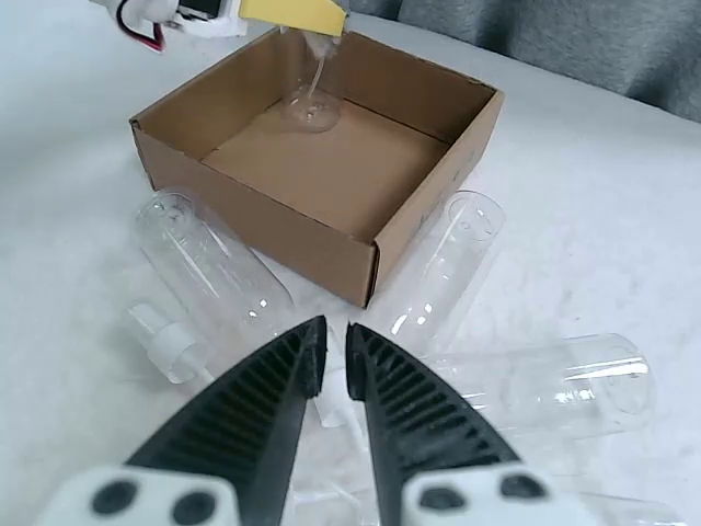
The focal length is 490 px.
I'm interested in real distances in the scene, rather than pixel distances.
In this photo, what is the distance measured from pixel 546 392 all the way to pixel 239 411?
181 mm

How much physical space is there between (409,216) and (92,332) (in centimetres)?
16.2

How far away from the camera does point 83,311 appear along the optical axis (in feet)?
0.809

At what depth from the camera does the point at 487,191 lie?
1.057 ft

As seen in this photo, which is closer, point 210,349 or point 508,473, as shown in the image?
point 508,473

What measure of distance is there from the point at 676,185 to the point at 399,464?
341mm

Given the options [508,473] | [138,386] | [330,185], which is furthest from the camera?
[330,185]

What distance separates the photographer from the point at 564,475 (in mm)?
213

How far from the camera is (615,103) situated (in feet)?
1.290

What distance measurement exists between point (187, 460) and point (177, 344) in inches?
6.29

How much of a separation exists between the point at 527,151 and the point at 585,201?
55 millimetres

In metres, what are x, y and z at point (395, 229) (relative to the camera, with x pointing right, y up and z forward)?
(0.016, 0.015, 0.225)

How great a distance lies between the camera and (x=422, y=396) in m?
0.104

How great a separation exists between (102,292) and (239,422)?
19.4 centimetres

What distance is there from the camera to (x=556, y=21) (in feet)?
1.205

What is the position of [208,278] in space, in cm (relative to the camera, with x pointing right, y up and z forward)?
(-8.1, -0.8, 26.5)

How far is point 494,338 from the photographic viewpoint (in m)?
0.253

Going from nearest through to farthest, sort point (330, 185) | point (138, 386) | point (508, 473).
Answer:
point (508, 473)
point (138, 386)
point (330, 185)

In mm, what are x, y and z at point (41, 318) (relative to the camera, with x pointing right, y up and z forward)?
(-156, -27, 242)

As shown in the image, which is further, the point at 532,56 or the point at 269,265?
the point at 532,56

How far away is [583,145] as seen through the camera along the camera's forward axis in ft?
1.180

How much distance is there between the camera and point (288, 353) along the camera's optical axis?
0.407ft

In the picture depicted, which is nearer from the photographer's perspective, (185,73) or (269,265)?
(269,265)
